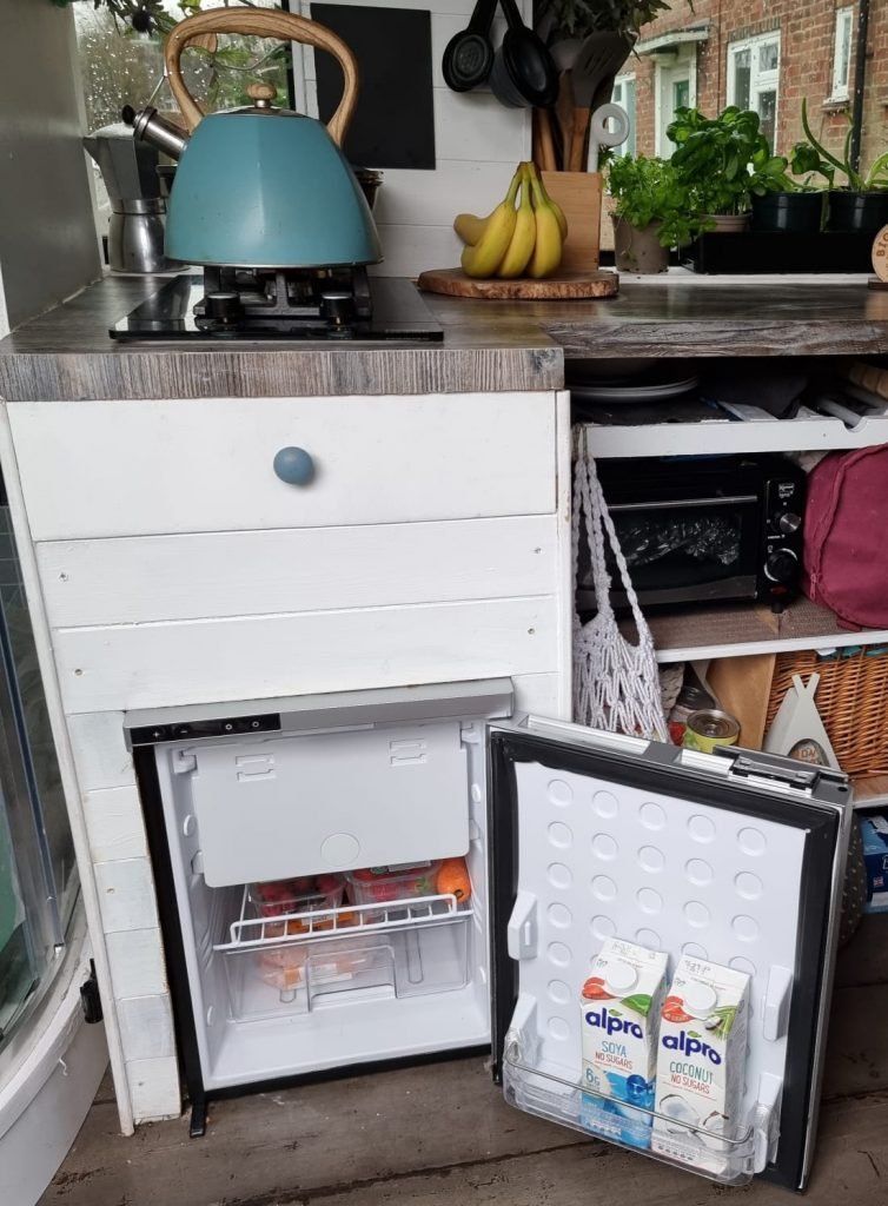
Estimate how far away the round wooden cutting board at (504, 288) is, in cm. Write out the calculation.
Edges: (416, 283), (619, 286)
Actual span ~ 31.4 cm
Apparent span = sqrt((619 - 416)**2 + (286 - 283)**2) = 203 px
Focal length ~ 970 px
Distance from the camera = focal length * actual span / apparent span = 970 * 31.4 / 203 = 150.0 cm
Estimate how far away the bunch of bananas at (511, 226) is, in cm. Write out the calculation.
Edges: (519, 164), (519, 279)
Actual span ~ 18.4 cm
Apparent span = 279 - 164 = 115 px
Distance from the camera = focal length * actual span / apparent span = 970 * 18.4 / 115 = 155.2 cm
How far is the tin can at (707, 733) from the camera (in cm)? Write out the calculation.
Edges: (684, 731), (740, 731)
Actual span ~ 8.6 cm
Apparent span = 740 - 684 = 56 px
Distance from the camera = focal length * actual span / apparent span = 970 * 8.6 / 56 = 149.0 cm
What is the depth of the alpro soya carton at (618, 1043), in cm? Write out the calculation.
Edges: (630, 942), (609, 1137)
Actual span ~ 22.0 cm
Apparent span = sqrt((630 - 609)**2 + (1137 - 942)**2) = 196 px
Distance from the camera = focal length * actual span / apparent span = 970 * 22.0 / 196 = 108.9 cm
